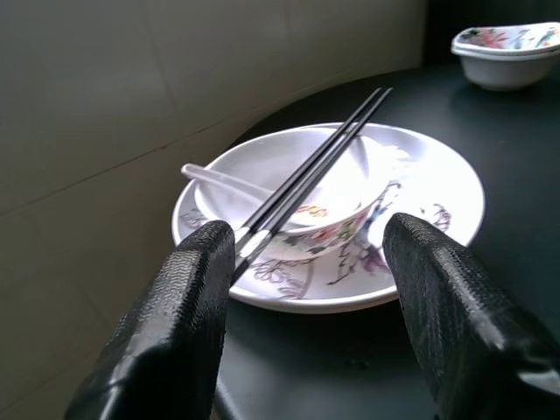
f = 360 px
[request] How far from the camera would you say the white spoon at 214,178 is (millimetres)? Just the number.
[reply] 264
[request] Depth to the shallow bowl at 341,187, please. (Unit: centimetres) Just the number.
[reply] 27.3
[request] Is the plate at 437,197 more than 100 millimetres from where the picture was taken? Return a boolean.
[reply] true
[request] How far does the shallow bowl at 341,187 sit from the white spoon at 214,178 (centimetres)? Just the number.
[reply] 9.6
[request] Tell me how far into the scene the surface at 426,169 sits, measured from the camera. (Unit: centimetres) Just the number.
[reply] 27.3
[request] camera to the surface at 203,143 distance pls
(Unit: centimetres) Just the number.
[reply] 47.1
